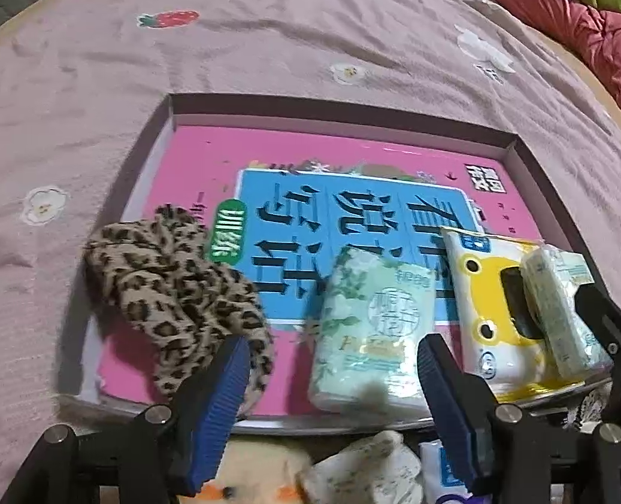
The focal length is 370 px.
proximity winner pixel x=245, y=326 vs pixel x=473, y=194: pixel x=245, y=326
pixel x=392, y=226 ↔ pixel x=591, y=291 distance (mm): 128
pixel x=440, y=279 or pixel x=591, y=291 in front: pixel x=591, y=291
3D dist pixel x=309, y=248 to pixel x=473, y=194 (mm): 144
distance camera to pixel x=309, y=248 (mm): 212
